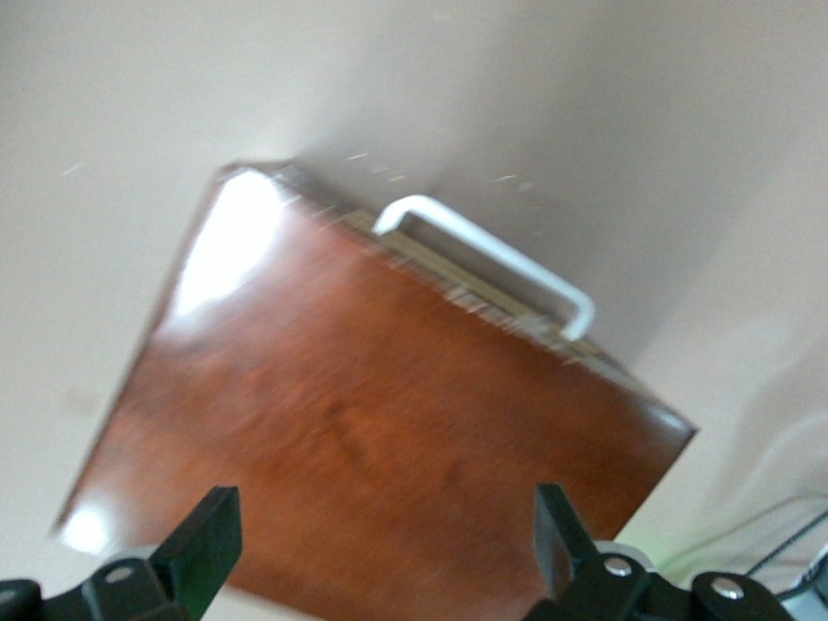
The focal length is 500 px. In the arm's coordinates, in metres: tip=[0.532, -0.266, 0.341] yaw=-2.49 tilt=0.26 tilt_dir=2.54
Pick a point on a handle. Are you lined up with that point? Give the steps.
Handle: pixel (423, 207)
Spot straight below the gripper: (380, 343)
Offset right in the image ~ 0.033 m
Offset up in the image ~ 0.070 m
Image right, in the arm's axes = (cos(yaw), sin(yaw)) = (cos(-2.49), sin(-2.49)) = (-0.795, -0.606)
Image up, in the arm's axes = (-sin(yaw), cos(yaw)) = (0.606, -0.795)
Move = offset right * image right + offset up * image up = 0.033 * (-0.795, -0.606) + 0.070 * (0.606, -0.795) = (0.016, -0.076) m
Target = tip + move = (0.532, -0.266) + (0.016, -0.076) = (0.548, -0.342) m
Length of the move = sqrt(0.016**2 + (-0.076)**2) = 0.078 m
Lined up (within 0.02 m)? 0.078 >= 0.02, so no
